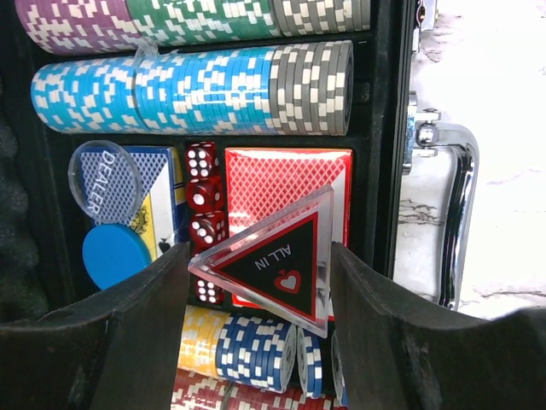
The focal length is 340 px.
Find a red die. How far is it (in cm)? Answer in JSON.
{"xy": [201, 160], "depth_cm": 18.0}
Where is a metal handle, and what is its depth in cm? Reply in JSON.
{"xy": [432, 134], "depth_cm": 14.1}
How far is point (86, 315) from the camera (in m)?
0.07
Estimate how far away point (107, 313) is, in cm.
7.5
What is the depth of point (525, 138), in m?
0.16
